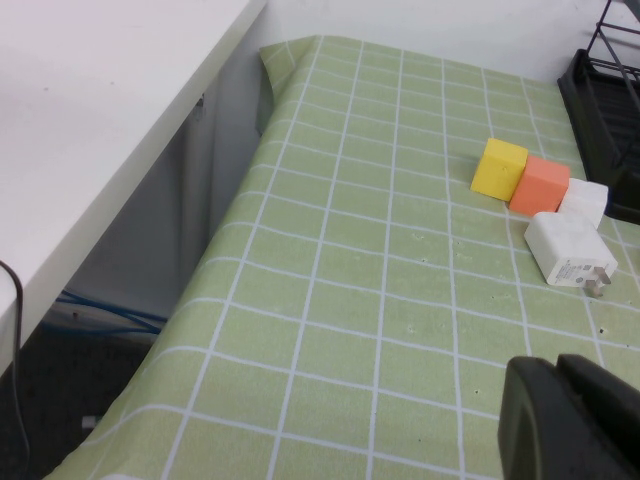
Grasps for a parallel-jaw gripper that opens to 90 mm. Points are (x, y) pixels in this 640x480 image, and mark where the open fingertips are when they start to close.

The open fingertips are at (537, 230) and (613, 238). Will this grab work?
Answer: No

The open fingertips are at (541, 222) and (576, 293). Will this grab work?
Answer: Yes

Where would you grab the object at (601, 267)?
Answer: [[515, 224], [612, 297]]

